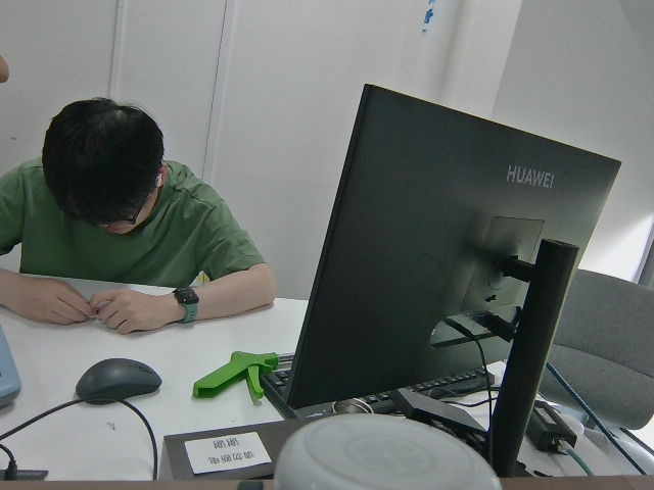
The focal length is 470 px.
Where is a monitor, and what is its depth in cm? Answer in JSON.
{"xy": [448, 193], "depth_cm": 47.7}
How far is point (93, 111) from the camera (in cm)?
73.3
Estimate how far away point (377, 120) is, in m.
0.40
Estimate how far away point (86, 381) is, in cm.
62.8
